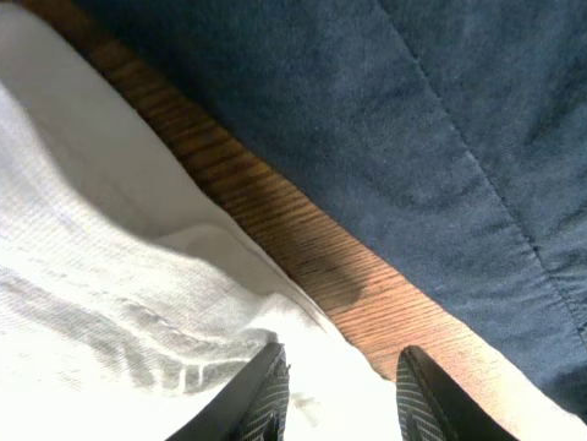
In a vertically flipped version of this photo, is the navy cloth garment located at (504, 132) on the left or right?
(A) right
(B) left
(A)
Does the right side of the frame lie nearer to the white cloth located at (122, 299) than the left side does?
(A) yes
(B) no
(B)
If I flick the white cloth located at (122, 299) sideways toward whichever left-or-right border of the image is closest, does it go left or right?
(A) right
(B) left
(B)
